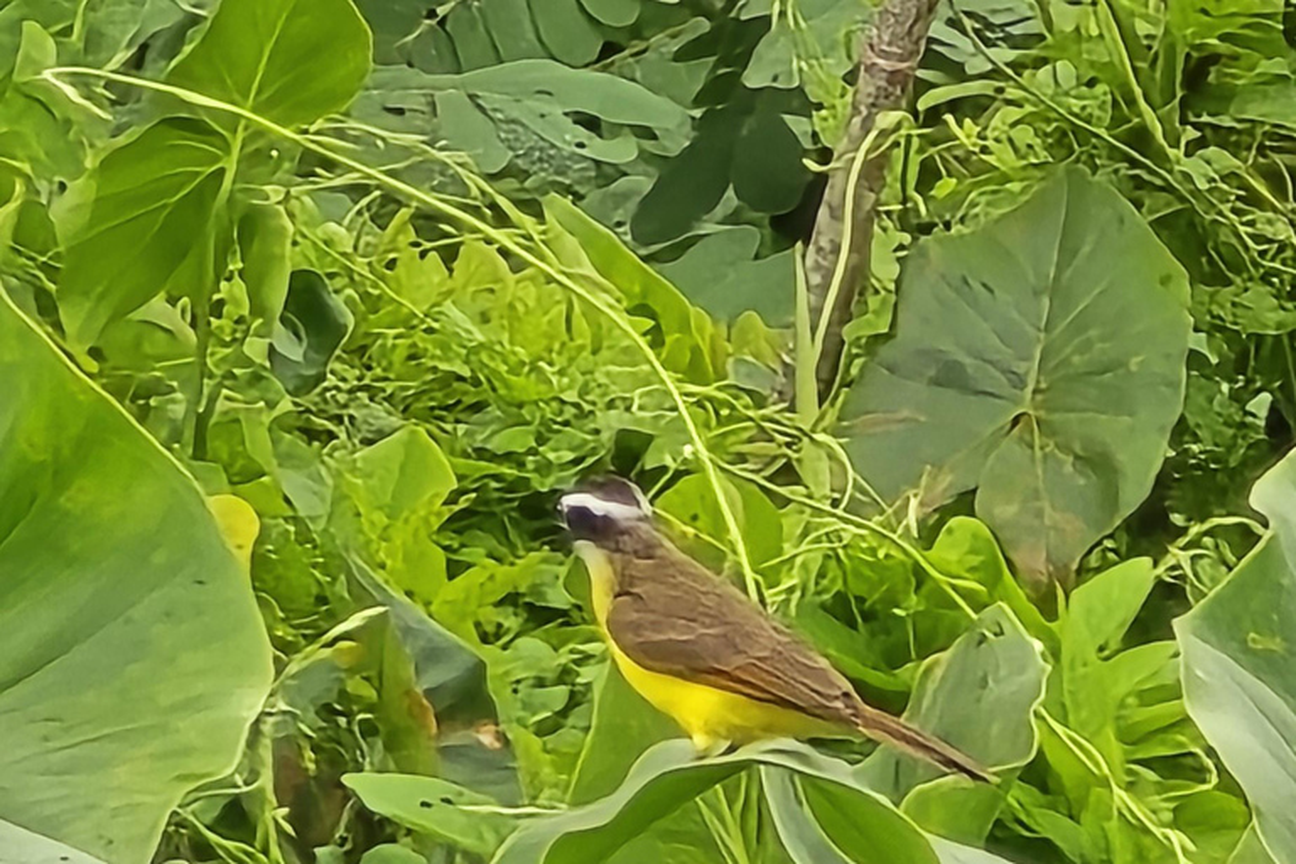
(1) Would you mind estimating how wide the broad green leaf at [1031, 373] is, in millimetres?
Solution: My estimate is 154 mm.
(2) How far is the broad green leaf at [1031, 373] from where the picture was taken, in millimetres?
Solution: It's 1122 mm away.
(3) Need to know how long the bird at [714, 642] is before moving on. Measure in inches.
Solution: It measures roughly 7.0 in.
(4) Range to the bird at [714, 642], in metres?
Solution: Roughly 0.866 m from the viewpoint.
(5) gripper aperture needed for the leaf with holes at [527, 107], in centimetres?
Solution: Somewhere near 5.8 cm.
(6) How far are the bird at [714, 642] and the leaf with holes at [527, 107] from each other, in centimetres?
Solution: Somewhere around 49.1 cm.
